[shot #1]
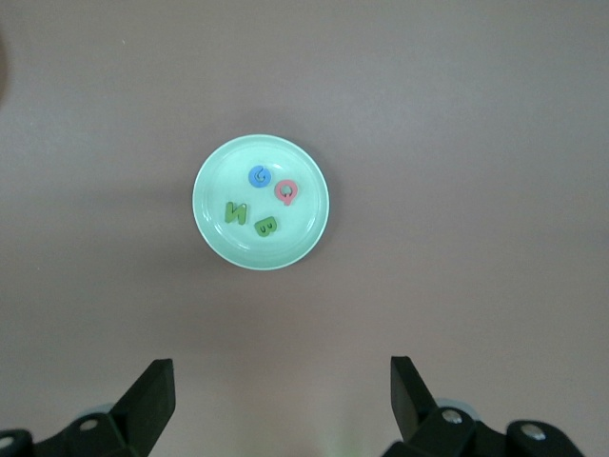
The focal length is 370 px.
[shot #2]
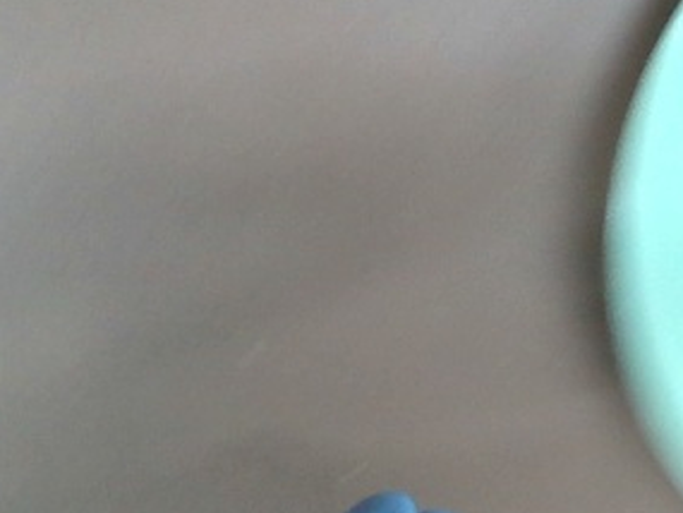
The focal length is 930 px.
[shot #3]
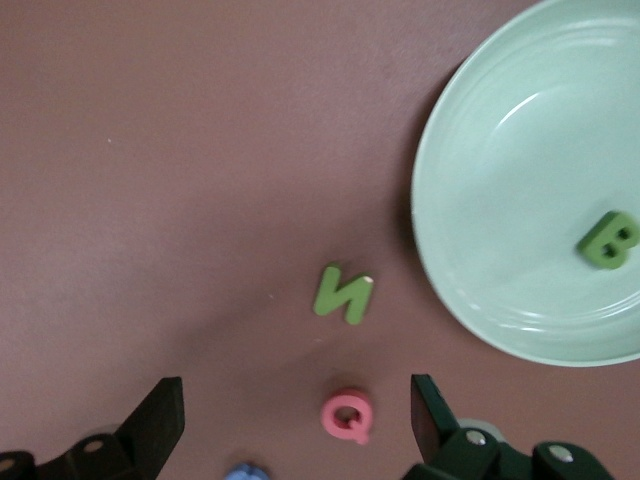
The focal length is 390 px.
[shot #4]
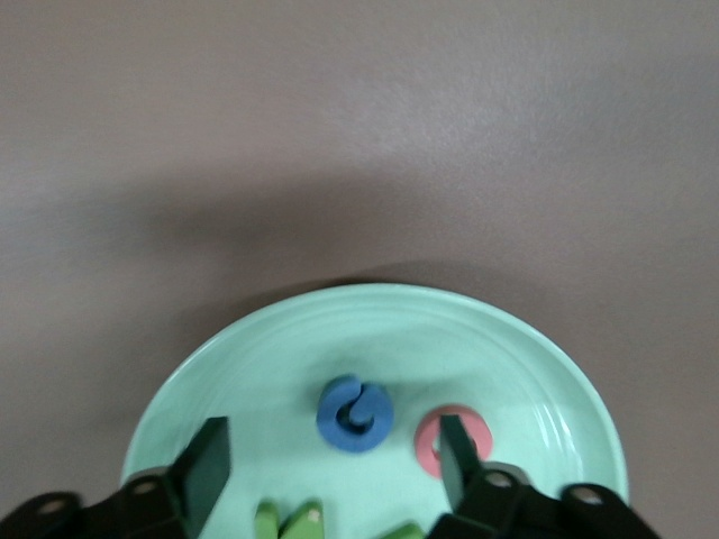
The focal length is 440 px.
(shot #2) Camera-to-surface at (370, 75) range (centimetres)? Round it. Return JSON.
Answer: {"value_cm": 22}
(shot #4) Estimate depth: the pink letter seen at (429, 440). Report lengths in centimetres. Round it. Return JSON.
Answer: {"value_cm": 19}
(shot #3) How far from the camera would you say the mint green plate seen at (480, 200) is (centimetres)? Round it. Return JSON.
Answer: {"value_cm": 22}
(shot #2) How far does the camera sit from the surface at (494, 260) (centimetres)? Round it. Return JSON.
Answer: {"value_cm": 23}
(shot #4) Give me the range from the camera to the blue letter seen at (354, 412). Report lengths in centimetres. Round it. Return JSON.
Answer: {"value_cm": 18}
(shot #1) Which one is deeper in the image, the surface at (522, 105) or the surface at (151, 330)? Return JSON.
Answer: {"value": "surface at (151, 330)"}
